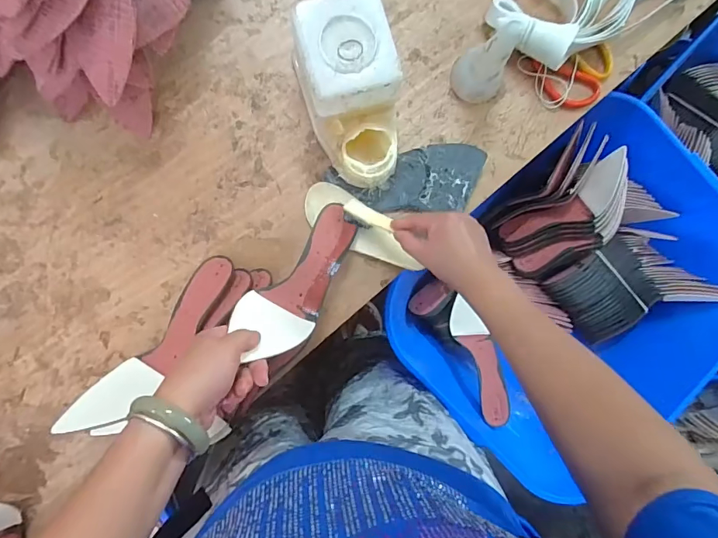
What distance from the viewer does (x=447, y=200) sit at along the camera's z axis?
574 millimetres

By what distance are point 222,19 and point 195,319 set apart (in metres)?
0.397

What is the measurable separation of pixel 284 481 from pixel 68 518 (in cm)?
14.0

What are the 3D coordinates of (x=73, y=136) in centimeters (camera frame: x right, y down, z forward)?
(-37.1, -17.4, 56.2)

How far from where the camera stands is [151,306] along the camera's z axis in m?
0.572

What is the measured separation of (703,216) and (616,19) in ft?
1.318

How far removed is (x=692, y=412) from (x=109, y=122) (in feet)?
5.100

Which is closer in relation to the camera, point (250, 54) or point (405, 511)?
point (405, 511)

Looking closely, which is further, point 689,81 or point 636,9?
point 689,81

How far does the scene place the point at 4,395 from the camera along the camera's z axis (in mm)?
565

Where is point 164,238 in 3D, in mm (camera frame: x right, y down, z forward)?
(-255, -42, 571)

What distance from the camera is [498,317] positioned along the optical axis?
42.0 centimetres

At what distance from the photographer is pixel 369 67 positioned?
46.4cm

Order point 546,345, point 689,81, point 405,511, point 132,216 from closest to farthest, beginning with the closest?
point 405,511 < point 546,345 < point 132,216 < point 689,81

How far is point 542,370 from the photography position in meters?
0.372

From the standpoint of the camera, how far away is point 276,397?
894mm

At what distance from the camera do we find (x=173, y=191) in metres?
0.568

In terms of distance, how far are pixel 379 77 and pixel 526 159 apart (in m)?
0.265

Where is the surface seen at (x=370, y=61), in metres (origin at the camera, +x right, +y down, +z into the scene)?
(0.012, -0.229, 0.463)

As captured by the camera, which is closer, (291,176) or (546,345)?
(546,345)

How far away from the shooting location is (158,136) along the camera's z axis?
22.26 inches

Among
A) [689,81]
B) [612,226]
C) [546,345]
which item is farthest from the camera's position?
[689,81]

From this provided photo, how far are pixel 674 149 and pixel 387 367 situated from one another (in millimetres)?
631
